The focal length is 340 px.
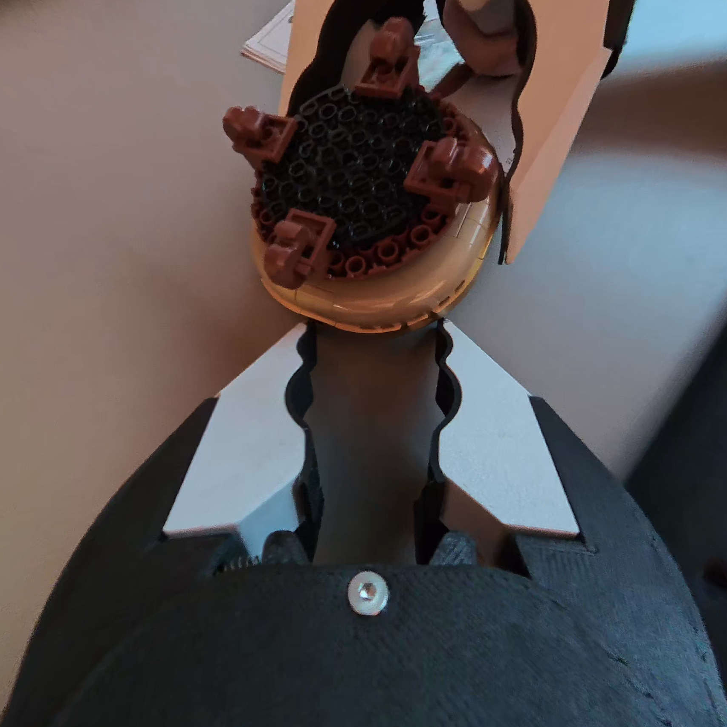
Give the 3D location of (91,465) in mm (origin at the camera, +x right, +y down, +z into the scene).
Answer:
(-111, 42, 148)

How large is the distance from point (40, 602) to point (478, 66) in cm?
29.9

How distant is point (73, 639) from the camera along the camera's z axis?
5.2 cm

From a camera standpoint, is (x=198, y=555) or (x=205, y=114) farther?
(x=205, y=114)

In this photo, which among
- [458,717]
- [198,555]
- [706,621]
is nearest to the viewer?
[458,717]

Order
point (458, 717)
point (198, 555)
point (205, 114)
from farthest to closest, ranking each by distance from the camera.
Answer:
point (205, 114) → point (198, 555) → point (458, 717)

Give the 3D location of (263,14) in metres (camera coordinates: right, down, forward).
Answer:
(-0.061, -0.216, 0.209)

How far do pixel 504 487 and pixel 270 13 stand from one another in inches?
11.52

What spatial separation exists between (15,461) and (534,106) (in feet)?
0.774

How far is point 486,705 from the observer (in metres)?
0.041

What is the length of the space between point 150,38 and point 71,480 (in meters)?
0.253

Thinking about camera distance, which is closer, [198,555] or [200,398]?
[198,555]

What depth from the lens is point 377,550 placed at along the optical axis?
0.436ft

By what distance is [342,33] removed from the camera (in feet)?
0.435

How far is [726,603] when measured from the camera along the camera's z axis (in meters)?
0.103

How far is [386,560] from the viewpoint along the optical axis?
0.132 m

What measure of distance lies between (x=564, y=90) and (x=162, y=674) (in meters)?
0.158

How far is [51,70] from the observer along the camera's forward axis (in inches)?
8.12

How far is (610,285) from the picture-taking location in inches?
6.02

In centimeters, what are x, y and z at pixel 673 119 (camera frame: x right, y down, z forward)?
(16.8, -13.1, 17.3)

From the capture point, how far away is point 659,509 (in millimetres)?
116

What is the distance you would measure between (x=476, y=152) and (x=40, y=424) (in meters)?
0.197
